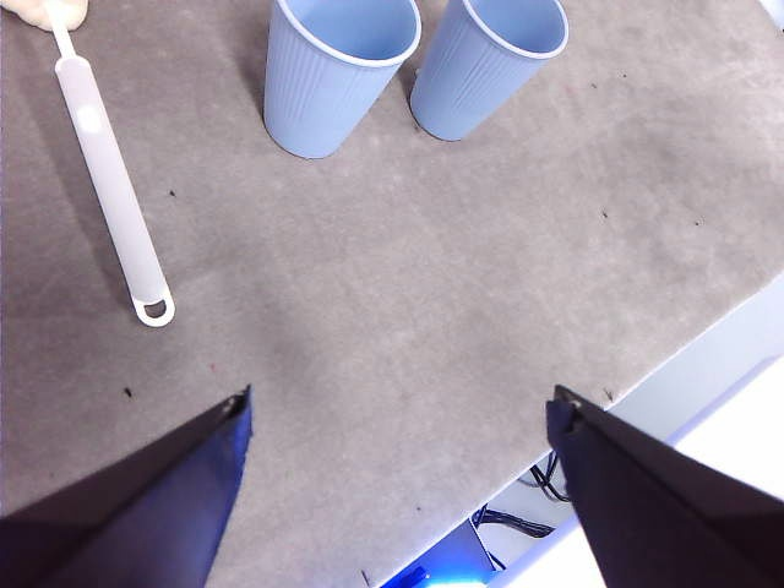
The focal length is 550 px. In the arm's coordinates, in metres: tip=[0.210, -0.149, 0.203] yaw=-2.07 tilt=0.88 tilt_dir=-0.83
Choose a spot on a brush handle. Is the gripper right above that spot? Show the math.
Brush handle: pixel (108, 189)
Going straight down, the gripper lands at: (267, 498)
Error right in the image ≈ -0.105 m
Error up in the image ≈ 0.153 m
Image right, in the arm's axes = (cos(yaw), sin(yaw)) = (cos(-2.07), sin(-2.07)) = (-0.479, -0.878)
Image up, in the arm's axes = (-sin(yaw), cos(yaw)) = (0.878, -0.479)
Move = error right × image right + error up × image up = -0.105 × (-0.479, -0.878) + 0.153 × (0.878, -0.479) = (0.185, 0.019) m
New position = tip + move = (0.210, -0.149) + (0.185, 0.019) = (0.395, -0.130) m
Distance to move = √(0.185² + 0.019²) = 0.186 m
Lined up (within 0.02 m)? 0.186 ≥ 0.02, so no
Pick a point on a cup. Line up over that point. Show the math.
Cup: pixel (480, 67)
Going straight down, the gripper lands at: (267, 498)
Error right in the image ≈ 0.093 m
Error up in the image ≈ 0.251 m
Image right, in the arm's axes = (cos(yaw), sin(yaw)) = (cos(-2.07), sin(-2.07)) = (-0.479, -0.878)
Image up, in the arm's axes = (-sin(yaw), cos(yaw)) = (0.878, -0.479)
Move = error right × image right + error up × image up = 0.093 × (-0.479, -0.878) + 0.251 × (0.878, -0.479) = (0.176, -0.202) m
New position = tip + move = (0.210, -0.149) + (0.176, -0.202) = (0.386, -0.351) m
Distance to move = √(0.176² + (-0.202)²) = 0.268 m
Lined up to begin with (within 0.02 m)? 0.268 ≥ 0.02, so no
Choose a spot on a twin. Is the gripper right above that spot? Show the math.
Twin: pixel (325, 80)
Going straight down, the gripper lands at: (267, 498)
Error right in the image ≈ -0.005 m (as if seen from straight overhead; perspective puts the point's pixel right of the landing spot)
Error up in the image ≈ 0.206 m
Image right, in the arm's axes = (cos(yaw), sin(yaw)) = (cos(-2.07), sin(-2.07)) = (-0.479, -0.878)
Image up, in the arm's axes = (-sin(yaw), cos(yaw)) = (0.878, -0.479)
Move = error right × image right + error up × image up = -0.005 × (-0.479, -0.878) + 0.206 × (0.878, -0.479) = (0.183, -0.094) m
New position = tip + move = (0.210, -0.149) + (0.183, -0.094) = (0.393, -0.243) m
Distance to move = √(0.183² + (-0.094)²) = 0.206 m
Lined up (within 0.02 m)? 0.206 ≥ 0.02, so no
